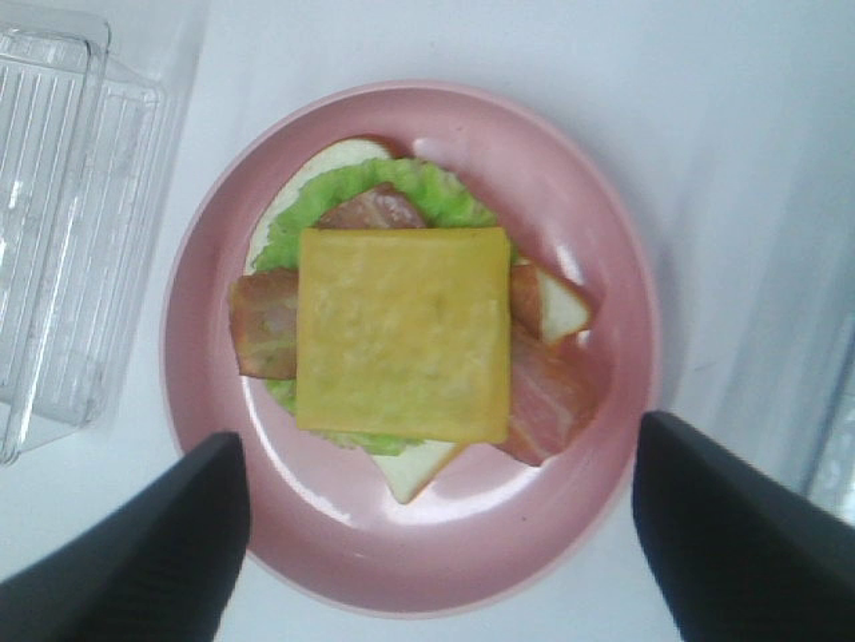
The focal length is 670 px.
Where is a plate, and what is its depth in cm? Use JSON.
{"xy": [497, 520], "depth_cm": 27.5}
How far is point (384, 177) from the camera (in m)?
0.262
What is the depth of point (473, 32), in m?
0.285
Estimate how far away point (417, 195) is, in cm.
25.9
